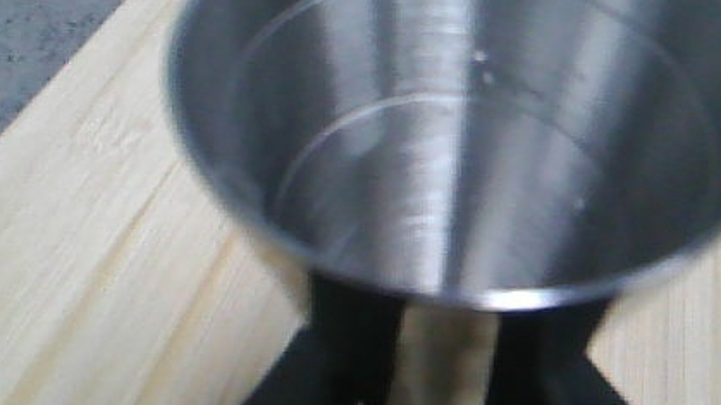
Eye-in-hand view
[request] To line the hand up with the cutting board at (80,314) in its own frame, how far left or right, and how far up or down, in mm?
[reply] Go 76 mm to the left and 35 mm down.
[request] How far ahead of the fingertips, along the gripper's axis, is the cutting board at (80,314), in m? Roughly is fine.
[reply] About 0.06 m along the axis.
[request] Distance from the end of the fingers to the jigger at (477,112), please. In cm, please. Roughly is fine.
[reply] approx 4 cm
